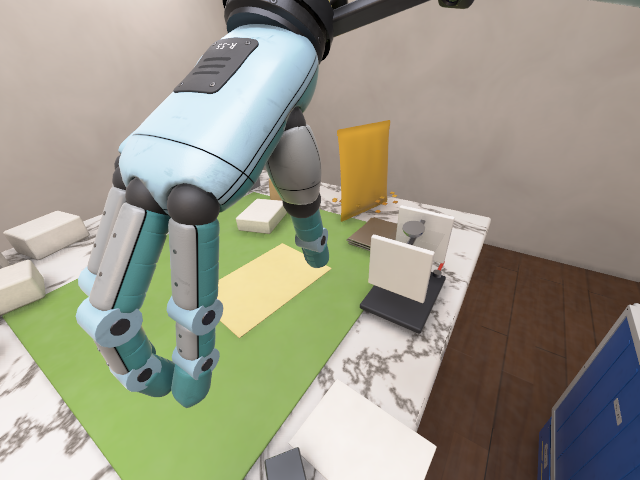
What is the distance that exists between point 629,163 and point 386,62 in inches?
58.82

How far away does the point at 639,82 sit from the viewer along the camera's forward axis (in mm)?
1386

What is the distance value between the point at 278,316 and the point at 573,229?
80.89 inches

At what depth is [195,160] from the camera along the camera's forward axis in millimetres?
116

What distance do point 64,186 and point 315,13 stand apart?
1.98 meters

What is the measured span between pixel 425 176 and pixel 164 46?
6.331 ft

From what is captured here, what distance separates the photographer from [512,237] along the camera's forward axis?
2.03m

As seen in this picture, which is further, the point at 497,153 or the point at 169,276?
the point at 497,153

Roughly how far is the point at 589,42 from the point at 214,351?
2128mm

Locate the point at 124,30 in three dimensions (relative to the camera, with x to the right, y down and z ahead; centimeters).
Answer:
(-107.8, -115.5, 159.4)

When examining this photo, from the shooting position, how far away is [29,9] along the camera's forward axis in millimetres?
1291

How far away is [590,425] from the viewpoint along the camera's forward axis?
2.385 ft

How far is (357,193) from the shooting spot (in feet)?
3.20

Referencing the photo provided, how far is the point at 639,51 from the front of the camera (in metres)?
1.34

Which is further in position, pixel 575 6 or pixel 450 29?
pixel 450 29

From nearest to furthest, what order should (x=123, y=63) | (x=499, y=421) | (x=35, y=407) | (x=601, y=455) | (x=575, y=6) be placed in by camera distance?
(x=35, y=407), (x=601, y=455), (x=499, y=421), (x=575, y=6), (x=123, y=63)

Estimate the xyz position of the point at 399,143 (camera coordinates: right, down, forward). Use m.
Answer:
(0.595, -0.723, 2.165)

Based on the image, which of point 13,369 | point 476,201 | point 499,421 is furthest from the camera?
point 476,201

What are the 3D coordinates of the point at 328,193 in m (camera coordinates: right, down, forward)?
(0.036, -0.198, 1.229)

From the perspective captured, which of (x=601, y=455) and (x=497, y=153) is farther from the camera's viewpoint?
(x=497, y=153)

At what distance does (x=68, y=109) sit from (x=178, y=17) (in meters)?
0.88

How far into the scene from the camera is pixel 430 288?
0.68 m

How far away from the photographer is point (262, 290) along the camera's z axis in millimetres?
719
